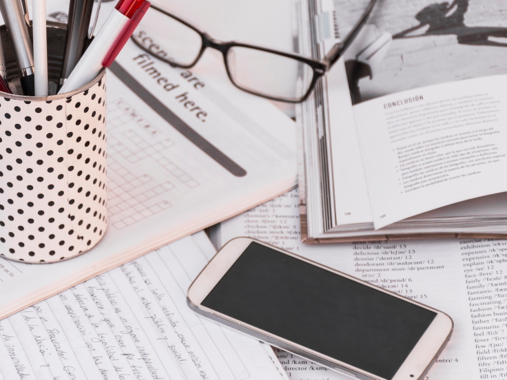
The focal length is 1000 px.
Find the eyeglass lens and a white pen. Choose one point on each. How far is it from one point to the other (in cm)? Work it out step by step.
Eyeglass lens: pixel (268, 73), depth ≈ 71.9 cm
White pen: pixel (110, 31), depth ≈ 47.9 cm
Offset in the image plane ≈ 10.0 cm
Depth offset = 71.9 − 47.9 = 24.0 cm
Straight-line distance = √(offset in the image plane² + depth offset²) = √(10.0² + 24.0²) = 26.0 cm
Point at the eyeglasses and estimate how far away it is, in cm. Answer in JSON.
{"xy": [238, 55], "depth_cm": 73.9}
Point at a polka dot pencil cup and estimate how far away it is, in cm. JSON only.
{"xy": [38, 166], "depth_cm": 50.0}
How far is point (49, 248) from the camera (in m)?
0.53
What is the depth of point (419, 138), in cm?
59.2
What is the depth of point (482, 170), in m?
0.56
